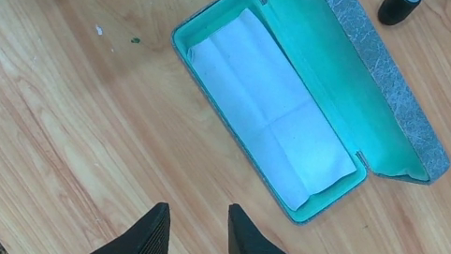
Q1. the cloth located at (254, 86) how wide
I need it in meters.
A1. roughly 0.057 m

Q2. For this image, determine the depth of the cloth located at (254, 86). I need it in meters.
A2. It's roughly 0.280 m from the lens.

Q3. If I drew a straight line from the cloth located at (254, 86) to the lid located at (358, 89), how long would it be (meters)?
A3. Estimated: 0.073 m.

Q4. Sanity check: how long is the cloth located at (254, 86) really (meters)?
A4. I'd put the cloth located at (254, 86) at 0.134 m.

